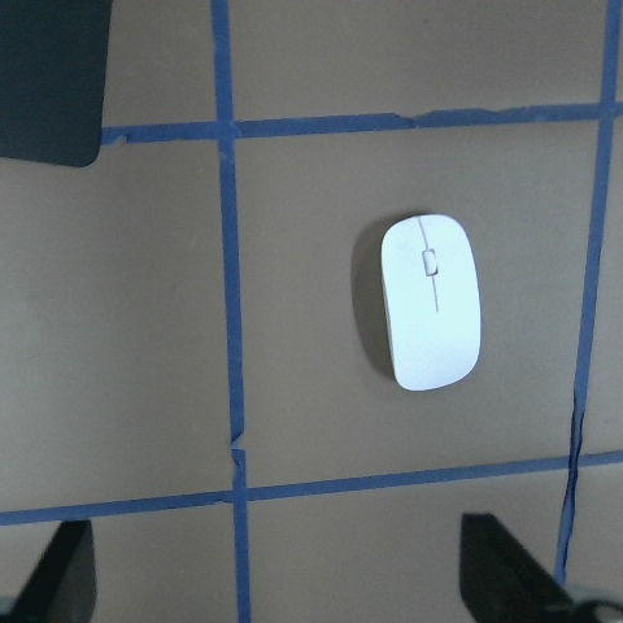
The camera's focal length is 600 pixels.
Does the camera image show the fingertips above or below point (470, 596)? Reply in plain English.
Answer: In the camera image, the fingertips are above point (470, 596).
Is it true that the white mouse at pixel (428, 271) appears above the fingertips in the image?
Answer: Yes.
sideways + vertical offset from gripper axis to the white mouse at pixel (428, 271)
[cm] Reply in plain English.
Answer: You'd move 10.9 cm right and 5.9 cm up.
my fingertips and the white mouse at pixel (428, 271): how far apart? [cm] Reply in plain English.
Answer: roughly 24.7 cm
